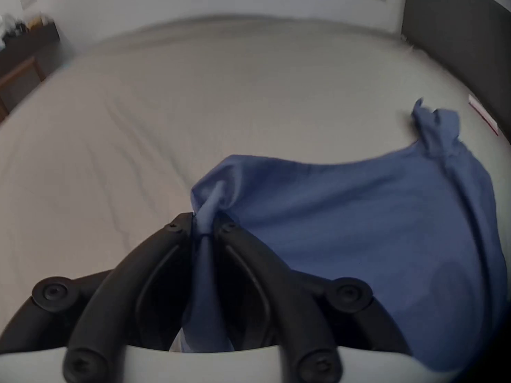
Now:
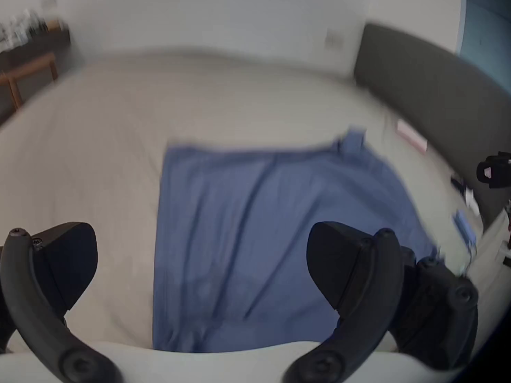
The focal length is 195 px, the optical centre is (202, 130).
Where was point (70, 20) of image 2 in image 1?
[54, 13]
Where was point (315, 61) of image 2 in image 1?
[358, 16]
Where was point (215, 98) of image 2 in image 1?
[250, 76]
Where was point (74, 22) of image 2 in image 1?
[59, 14]
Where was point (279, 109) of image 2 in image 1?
[351, 86]
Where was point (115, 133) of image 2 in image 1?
[80, 169]
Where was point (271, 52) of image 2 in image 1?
[305, 8]
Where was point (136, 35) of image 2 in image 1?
[131, 11]
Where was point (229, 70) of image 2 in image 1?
[258, 33]
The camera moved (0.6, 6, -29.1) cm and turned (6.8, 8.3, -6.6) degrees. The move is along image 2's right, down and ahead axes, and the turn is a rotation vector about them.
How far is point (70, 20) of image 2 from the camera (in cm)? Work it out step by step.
In image 1: (54, 13)
Lens distortion: too large to triangulate
Depth ≈ 110.2 cm
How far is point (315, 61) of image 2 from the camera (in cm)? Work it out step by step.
In image 1: (358, 16)
Lens distortion: too large to triangulate
Depth ≈ 127.0 cm
